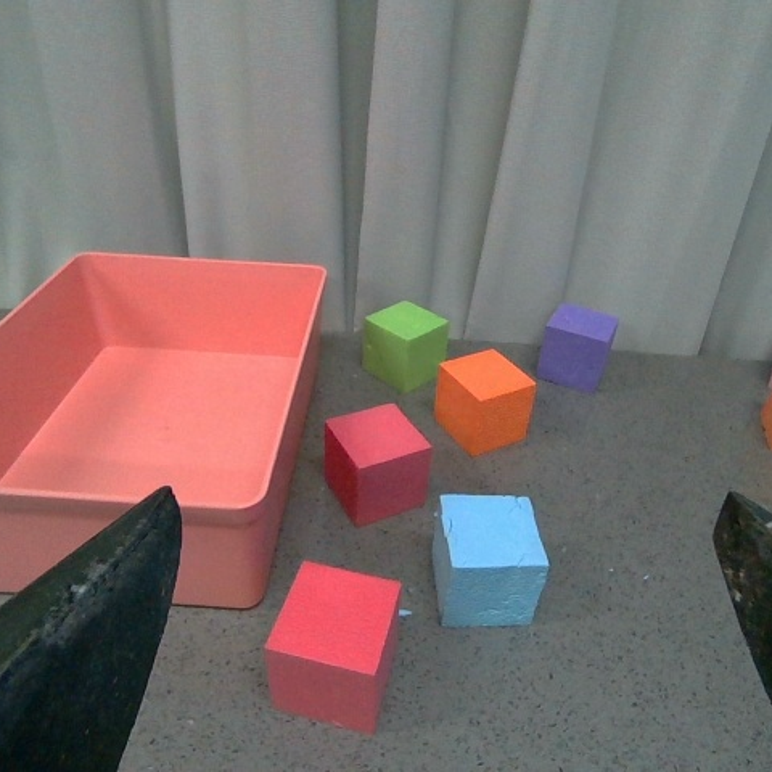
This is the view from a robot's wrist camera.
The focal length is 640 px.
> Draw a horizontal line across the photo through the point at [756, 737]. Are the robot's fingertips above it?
Yes.
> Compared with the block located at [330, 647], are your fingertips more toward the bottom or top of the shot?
The fingertips are closer to the top edge than the block located at [330, 647].
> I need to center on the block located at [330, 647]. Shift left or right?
Relative to the end effector, the block located at [330, 647] falls on the left.
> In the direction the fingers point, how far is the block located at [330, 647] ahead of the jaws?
The forward offset of the block located at [330, 647] from the gripper's fingertips along the tool axis is 14.3 cm.
